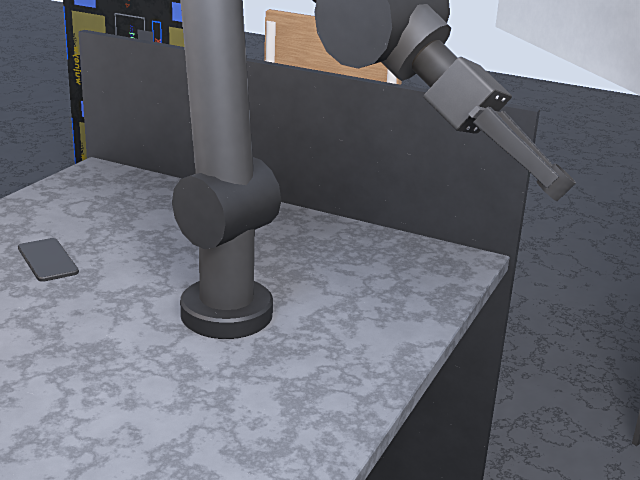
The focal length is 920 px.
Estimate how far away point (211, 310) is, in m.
1.381
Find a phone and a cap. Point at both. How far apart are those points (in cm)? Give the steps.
Phone: at (48, 259), depth ≈ 156.3 cm
Cap: at (559, 183), depth ≈ 98.7 cm
Offset across the image ≈ 72.1 cm
Depth offset = 156.3 − 98.7 = 57.6 cm
Total distance = √(offset across the image² + depth offset²) = √(72.1² + 57.6²) = 92.3 cm
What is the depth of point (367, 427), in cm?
119.8
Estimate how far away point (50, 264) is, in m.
1.547
